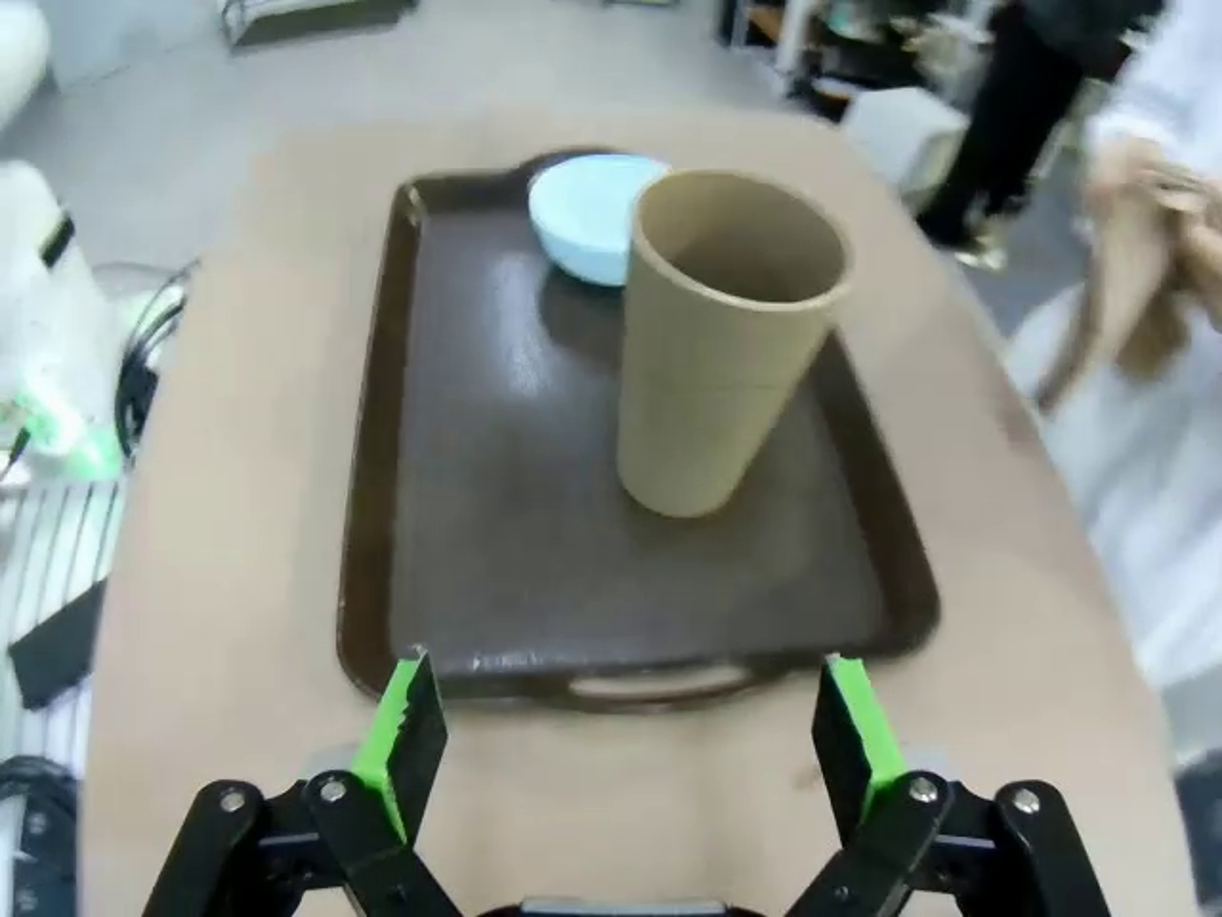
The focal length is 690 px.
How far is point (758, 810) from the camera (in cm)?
28.2
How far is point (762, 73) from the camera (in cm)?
264.7
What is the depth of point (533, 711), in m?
0.300
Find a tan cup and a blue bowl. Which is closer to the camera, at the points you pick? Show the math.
Tan cup: pixel (726, 342), depth ≈ 23.6 cm
Blue bowl: pixel (594, 213), depth ≈ 43.7 cm
Comparison: 23.6 < 43.7
Closer: tan cup
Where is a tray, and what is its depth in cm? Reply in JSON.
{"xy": [497, 495], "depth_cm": 35.6}
